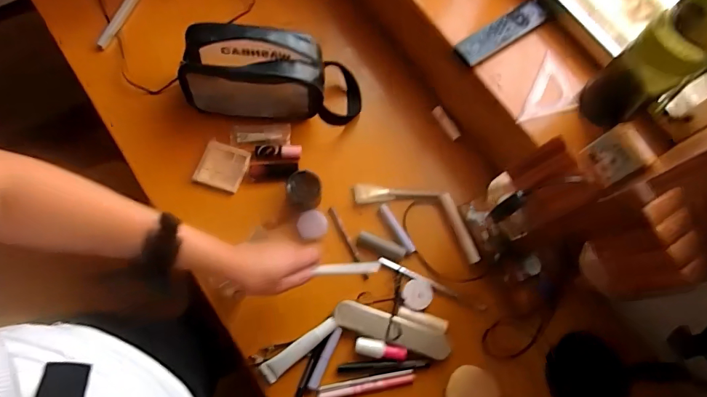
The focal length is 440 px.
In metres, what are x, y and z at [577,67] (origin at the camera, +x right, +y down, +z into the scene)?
(0.343, -0.201, 0.672)

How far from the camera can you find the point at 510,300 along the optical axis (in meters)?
0.642

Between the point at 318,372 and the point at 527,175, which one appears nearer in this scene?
the point at 527,175

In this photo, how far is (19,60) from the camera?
107.3cm

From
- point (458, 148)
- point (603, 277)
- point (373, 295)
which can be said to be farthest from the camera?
point (458, 148)

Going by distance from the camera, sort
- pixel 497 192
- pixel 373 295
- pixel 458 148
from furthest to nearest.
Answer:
pixel 458 148 > pixel 373 295 > pixel 497 192

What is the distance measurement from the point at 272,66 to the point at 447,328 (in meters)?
0.459

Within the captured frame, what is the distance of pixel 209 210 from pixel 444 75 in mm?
435

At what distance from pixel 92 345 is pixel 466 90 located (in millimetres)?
586

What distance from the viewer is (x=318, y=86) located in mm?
662

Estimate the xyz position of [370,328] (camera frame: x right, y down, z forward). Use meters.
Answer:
(0.024, 0.184, 0.623)

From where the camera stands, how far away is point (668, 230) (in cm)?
41.2

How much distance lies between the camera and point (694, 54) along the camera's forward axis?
1.615ft

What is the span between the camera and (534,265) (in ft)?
2.099

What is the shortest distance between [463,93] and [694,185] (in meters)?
0.328

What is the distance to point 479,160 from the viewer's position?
71.5 centimetres

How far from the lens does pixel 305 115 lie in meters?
0.723

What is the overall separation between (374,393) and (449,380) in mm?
107

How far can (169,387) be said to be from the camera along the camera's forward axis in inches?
16.35

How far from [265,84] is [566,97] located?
447mm

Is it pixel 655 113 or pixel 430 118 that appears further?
pixel 430 118

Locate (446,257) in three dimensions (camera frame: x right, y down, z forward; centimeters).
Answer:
(14.5, 9.1, 68.3)

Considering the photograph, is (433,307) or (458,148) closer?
(433,307)
